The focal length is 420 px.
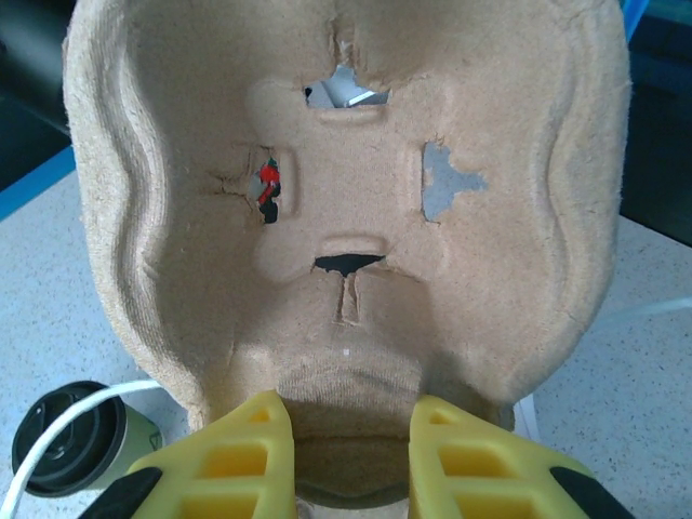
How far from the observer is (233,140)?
105 millimetres

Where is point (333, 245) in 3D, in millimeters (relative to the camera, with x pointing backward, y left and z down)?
(-120, 4, -5)

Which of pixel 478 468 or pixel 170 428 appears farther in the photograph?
pixel 170 428

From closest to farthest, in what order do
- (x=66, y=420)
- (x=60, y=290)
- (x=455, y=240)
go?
(x=455, y=240) < (x=66, y=420) < (x=60, y=290)

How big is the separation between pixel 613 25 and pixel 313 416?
0.093 metres

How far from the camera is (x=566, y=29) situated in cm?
7.7

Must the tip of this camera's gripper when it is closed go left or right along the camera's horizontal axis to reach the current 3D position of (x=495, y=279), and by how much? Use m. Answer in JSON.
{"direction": "right", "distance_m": 0.034}

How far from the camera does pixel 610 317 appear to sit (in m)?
0.457

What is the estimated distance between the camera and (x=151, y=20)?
7.8 cm

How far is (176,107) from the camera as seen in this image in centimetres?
8.7

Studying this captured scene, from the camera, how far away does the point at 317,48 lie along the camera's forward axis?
0.098 metres

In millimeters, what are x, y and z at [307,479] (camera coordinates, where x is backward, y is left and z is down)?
(-89, 8, 46)

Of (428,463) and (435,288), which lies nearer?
(428,463)

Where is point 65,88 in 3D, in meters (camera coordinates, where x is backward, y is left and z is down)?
(-0.077, 0.052, -0.032)

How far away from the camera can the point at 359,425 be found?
0.293 feet

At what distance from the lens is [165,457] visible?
0.216ft

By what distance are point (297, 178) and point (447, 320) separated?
0.055 m

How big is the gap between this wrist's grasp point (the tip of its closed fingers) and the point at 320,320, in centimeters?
2.4

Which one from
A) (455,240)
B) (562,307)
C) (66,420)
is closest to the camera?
(562,307)

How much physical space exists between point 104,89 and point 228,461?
0.231 feet

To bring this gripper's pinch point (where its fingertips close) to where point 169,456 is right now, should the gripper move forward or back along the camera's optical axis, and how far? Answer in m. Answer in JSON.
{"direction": "back", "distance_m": 0.027}

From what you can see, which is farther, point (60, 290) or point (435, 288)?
point (60, 290)

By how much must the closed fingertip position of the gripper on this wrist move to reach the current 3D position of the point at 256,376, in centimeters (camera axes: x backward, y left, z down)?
(-0.1, 2.2, -1.0)

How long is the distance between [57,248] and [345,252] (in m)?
0.624

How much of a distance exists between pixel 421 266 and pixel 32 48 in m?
0.148

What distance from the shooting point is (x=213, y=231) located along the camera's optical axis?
0.099 meters
